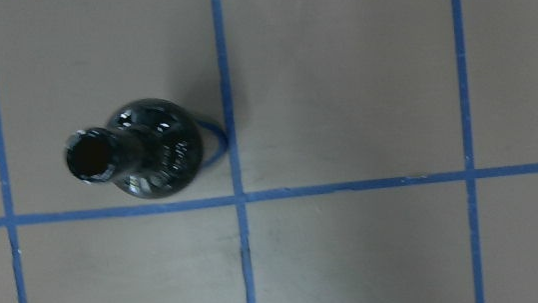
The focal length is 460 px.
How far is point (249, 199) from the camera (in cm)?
48.1
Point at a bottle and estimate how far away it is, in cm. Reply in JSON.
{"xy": [148, 147], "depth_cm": 28.3}
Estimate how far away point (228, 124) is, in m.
0.47
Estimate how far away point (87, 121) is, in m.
0.47
